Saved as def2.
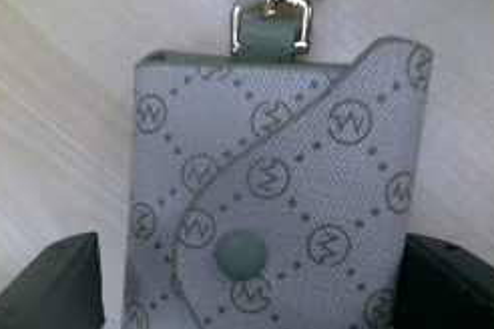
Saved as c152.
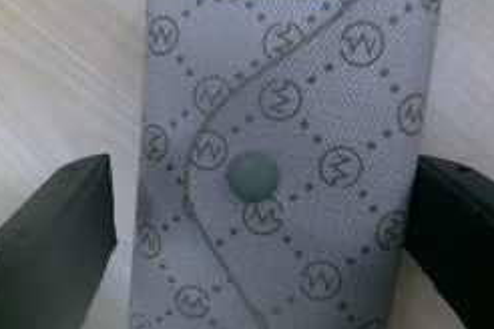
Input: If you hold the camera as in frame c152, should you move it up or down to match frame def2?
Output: up
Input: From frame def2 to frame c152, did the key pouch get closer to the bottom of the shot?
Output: no
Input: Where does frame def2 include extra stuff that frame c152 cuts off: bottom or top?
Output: top
